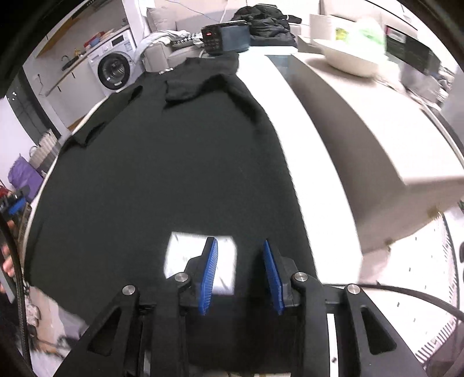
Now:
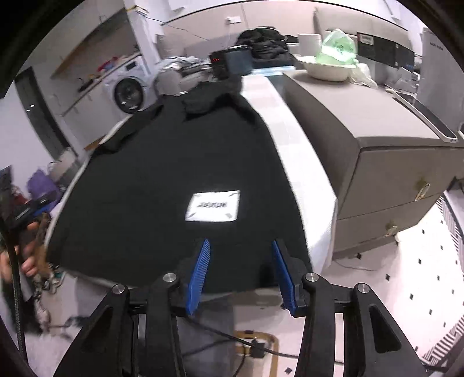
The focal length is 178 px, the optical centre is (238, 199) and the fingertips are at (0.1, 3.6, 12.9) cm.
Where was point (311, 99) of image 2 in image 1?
[330, 91]
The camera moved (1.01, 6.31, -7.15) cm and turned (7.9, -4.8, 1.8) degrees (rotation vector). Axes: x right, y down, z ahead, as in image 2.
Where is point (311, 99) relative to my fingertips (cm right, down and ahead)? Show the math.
Match in image 1: (330, 91)
Lens distortion: too large to triangulate
Estimated depth ≈ 25.0 cm
Right of the camera ≈ 12.5 cm
Down from the camera ≈ -17.0 cm
From the fingertips = (right, down, depth) - fingertips = (12.5, -17.0, 25.0) - (0.1, 3.6, 12.9) = (12.4, -20.6, 12.1) cm
Would the fingertips close on that exact spot? no
